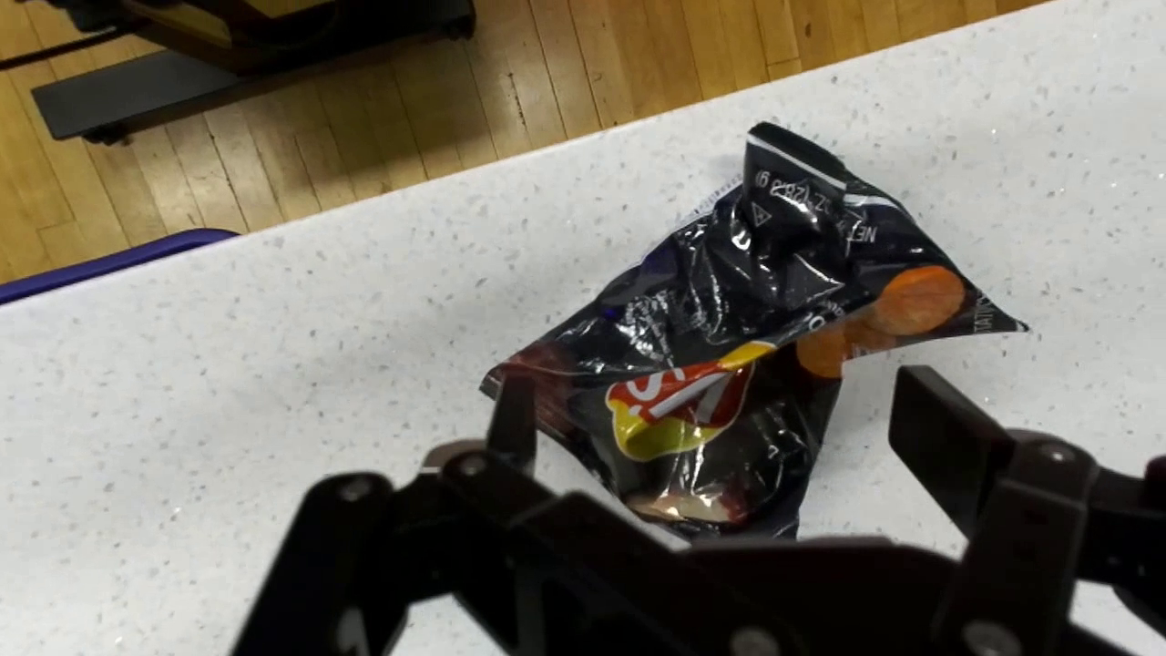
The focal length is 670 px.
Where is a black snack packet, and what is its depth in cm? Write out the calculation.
Pixel: (803, 281)
Edges: (608, 488), (906, 213)
Apparent size = √((906 - 608)² + (488 - 213)²) = 405 px
Real size ≈ 13.3 cm
Distance = focal length · real size / apparent size = 670 · 13.3 / 405 = 22.0 cm
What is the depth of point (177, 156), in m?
1.032
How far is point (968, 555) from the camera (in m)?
0.084
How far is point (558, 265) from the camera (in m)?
0.250
